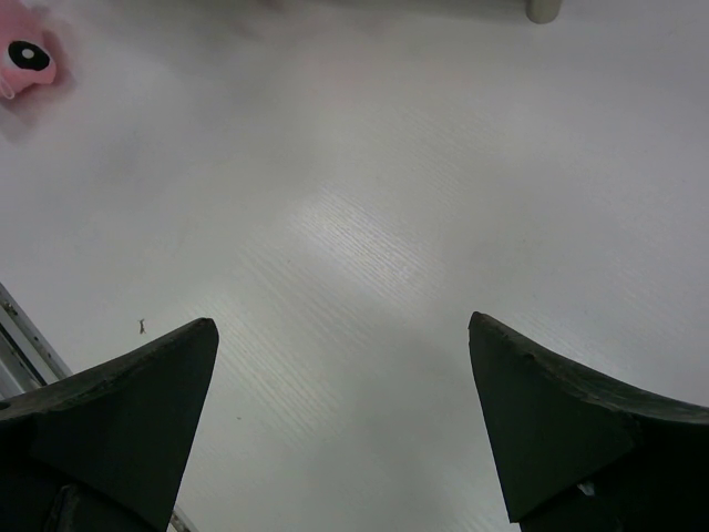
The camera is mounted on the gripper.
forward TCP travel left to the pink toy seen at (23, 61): 0.327 m
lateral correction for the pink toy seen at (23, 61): left: 0.302 m
